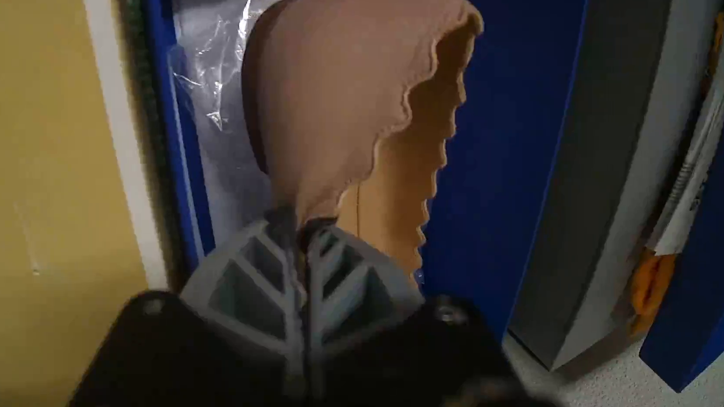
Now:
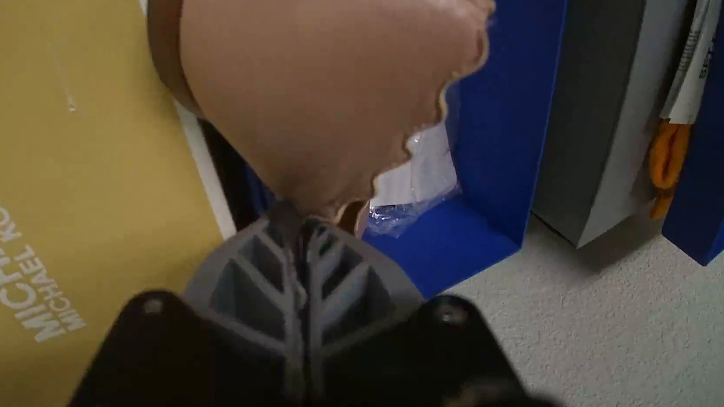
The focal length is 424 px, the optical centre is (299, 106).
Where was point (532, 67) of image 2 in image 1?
[521, 189]
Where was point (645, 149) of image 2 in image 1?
[629, 271]
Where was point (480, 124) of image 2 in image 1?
[464, 232]
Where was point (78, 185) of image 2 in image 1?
[25, 337]
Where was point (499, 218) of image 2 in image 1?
hidden
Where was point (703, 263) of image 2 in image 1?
[677, 385]
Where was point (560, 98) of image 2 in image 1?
[548, 217]
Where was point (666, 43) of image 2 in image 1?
[661, 174]
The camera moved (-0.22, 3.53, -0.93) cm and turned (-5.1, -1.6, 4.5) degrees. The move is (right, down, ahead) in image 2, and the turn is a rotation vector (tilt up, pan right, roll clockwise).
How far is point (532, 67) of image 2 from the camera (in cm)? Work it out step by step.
In image 1: (521, 189)
Lens distortion: too large to triangulate
Depth ≈ 21.9 cm
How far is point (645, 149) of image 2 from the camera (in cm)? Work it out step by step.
In image 1: (629, 271)
Lens distortion: too large to triangulate
Depth ≈ 22.9 cm
